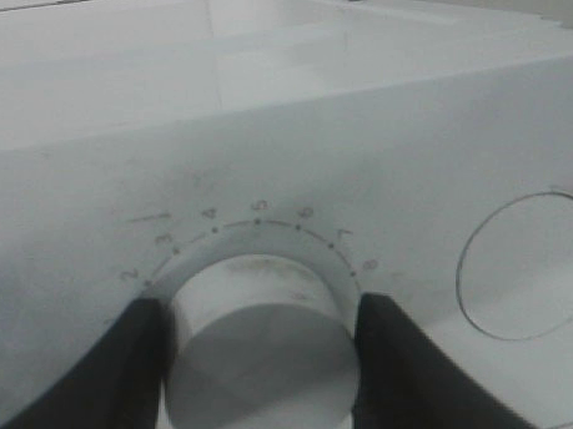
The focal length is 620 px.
How far does the camera sit from the flat round button at (528, 265)? In mm, please. 140
Is pixel (428, 316) at a shallower depth than pixel (30, 146)? Write 1 for yes and 0 for no. 0
Depth estimate for pixel (373, 145), please. In mm, please. 121
So how far away from us is pixel (305, 424) in this picture? In mm, please. 118
camera to pixel (104, 262) distance pls
In mm, please. 116
What's the camera's distance to pixel (111, 262)? In mm, please. 116
What's the depth of pixel (242, 369) in this frame? In mm, please. 111
Work out how far pixel (373, 145) is from the flat round button at (528, 265). In mm, please. 47
